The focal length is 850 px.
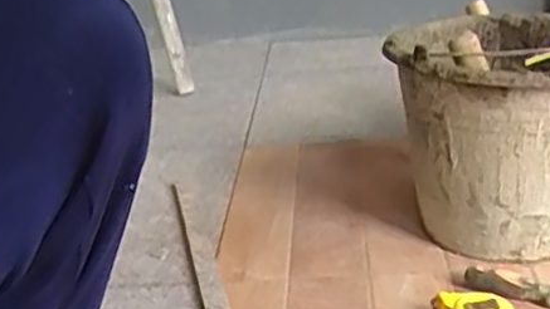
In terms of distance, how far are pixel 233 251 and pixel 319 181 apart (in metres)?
0.248

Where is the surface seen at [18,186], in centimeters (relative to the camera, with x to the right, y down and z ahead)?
(-12.5, 1.6, 42.7)

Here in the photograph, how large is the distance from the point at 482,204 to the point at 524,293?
12.6 centimetres

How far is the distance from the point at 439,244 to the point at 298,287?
195 mm

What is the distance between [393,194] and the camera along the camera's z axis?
1220 millimetres

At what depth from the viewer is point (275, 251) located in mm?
1120

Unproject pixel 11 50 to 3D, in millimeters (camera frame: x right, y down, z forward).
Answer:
(-128, -50, 425)

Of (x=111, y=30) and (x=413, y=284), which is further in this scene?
(x=413, y=284)

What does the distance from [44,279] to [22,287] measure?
0.037ft

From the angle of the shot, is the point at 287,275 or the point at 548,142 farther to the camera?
the point at 287,275

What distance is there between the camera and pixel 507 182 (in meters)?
0.977

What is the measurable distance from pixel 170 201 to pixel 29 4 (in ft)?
2.862

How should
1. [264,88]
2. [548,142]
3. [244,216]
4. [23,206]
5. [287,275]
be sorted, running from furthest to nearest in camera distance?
[264,88]
[244,216]
[287,275]
[548,142]
[23,206]

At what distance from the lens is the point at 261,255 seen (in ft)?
3.682

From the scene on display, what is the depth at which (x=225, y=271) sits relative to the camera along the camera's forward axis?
1084 mm

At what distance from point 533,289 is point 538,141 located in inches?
6.61

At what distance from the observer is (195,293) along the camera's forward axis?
40.00 inches

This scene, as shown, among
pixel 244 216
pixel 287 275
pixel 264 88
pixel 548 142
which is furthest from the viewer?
pixel 264 88

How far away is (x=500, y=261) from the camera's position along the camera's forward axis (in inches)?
39.72

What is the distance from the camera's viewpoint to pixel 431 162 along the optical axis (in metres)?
1.029

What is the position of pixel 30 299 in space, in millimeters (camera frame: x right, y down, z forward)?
(-125, 75, 445)

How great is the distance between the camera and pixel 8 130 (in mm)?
429

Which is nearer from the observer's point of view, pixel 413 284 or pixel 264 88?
pixel 413 284
